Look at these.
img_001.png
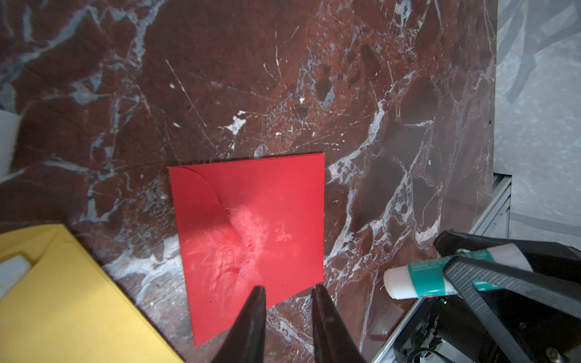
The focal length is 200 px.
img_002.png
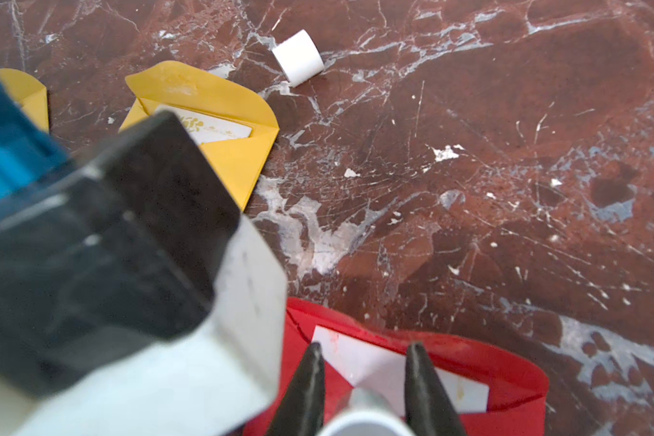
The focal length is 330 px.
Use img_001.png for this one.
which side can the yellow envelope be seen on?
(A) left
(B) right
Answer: (A) left
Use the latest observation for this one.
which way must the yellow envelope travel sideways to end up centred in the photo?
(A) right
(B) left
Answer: (A) right
